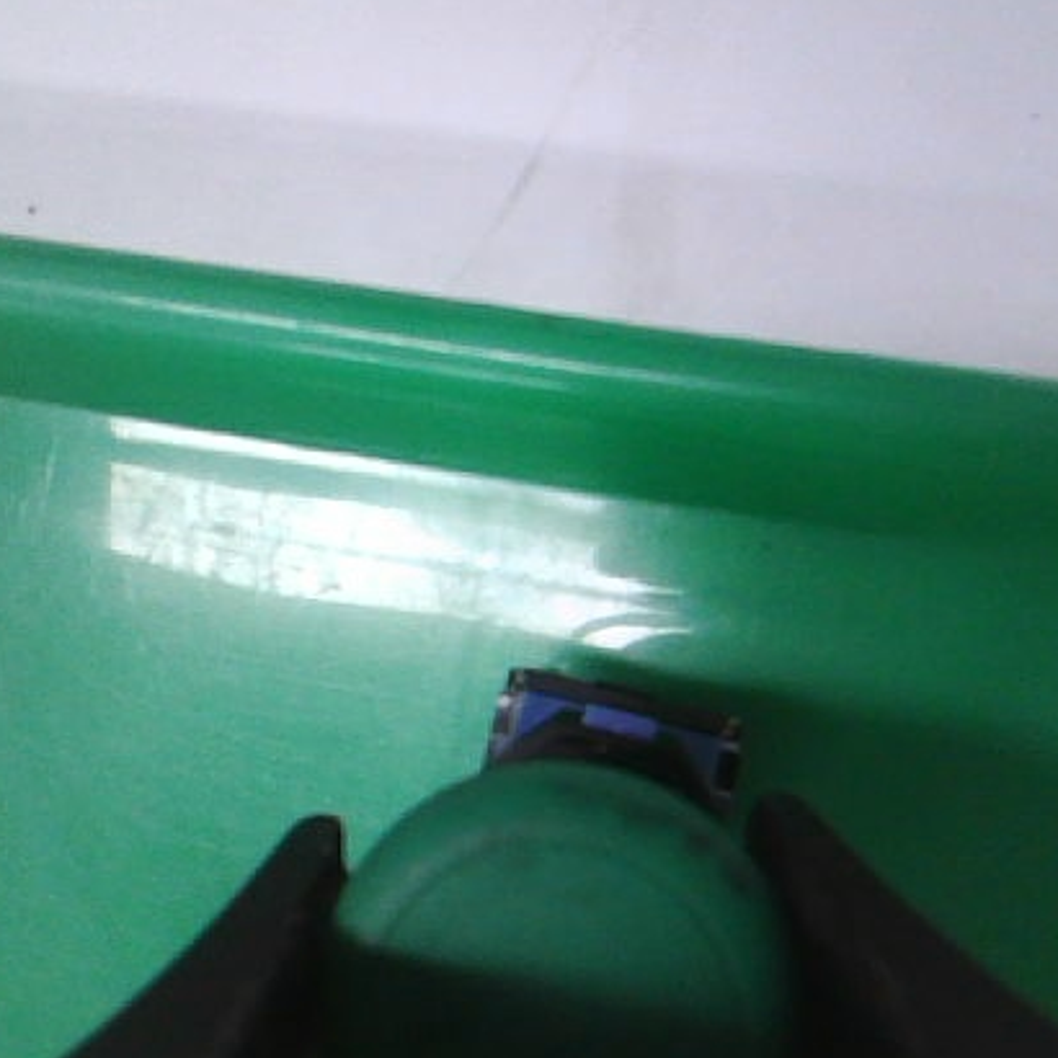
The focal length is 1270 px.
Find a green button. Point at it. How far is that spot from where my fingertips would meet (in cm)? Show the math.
Where the fingertips would meet: pixel (569, 907), depth ≈ 11.7 cm
Green button: pixel (563, 987), depth ≈ 9.9 cm
Forward = object depth − fingertip depth = 9.9 − 11.7 = -1.8 cm
Right of the fingertips ≈ -0.1 cm
Down from the fingertips ≈ 0.1 cm
Distance = √(forward² + right² + down²) = √((-1.8)² + (-0.1)² + 0.1²) = 1.8 cm
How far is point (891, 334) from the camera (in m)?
0.172
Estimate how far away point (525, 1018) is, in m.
0.099
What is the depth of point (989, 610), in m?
0.172
